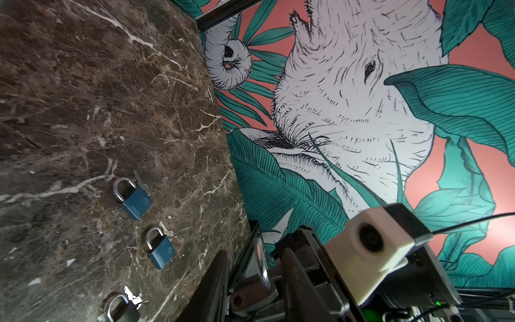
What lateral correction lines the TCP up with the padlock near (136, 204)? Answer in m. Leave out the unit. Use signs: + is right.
-0.176
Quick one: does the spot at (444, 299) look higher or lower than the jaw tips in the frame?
lower
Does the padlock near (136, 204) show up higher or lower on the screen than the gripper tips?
higher
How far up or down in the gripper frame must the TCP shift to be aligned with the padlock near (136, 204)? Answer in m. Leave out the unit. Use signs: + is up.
-0.101
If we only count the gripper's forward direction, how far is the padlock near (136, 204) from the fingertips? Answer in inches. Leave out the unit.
6.3
